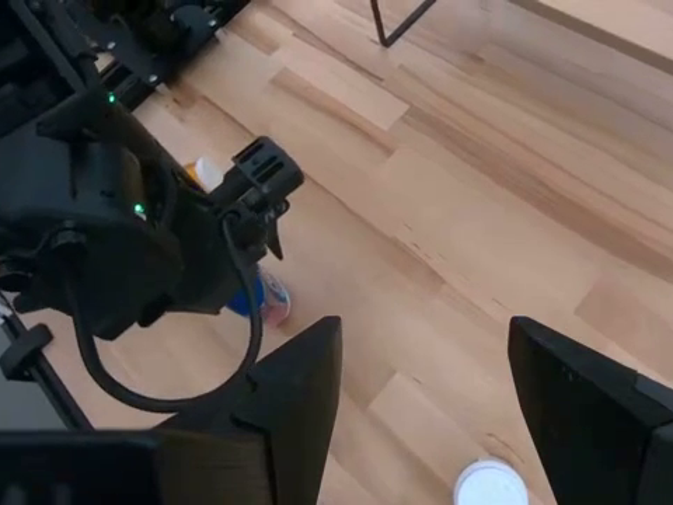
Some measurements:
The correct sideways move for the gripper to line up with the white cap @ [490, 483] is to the right.
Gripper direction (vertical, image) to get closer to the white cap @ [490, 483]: down.
